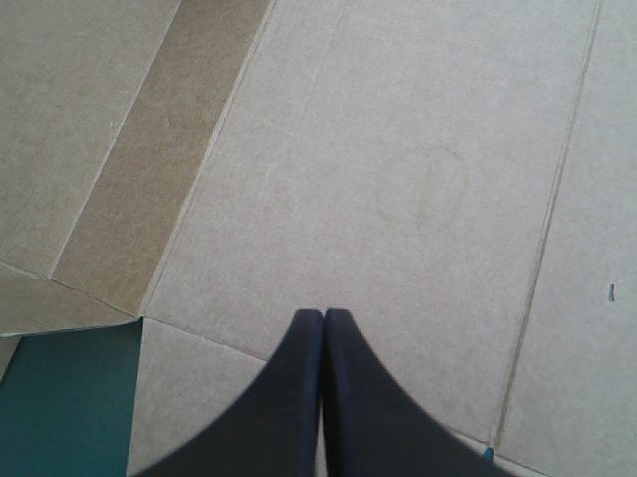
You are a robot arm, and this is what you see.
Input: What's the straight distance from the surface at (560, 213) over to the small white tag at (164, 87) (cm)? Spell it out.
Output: Not in this picture
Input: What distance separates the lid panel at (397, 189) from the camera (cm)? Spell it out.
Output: Twenty-seven centimetres
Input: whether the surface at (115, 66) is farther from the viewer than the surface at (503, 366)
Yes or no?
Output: Yes
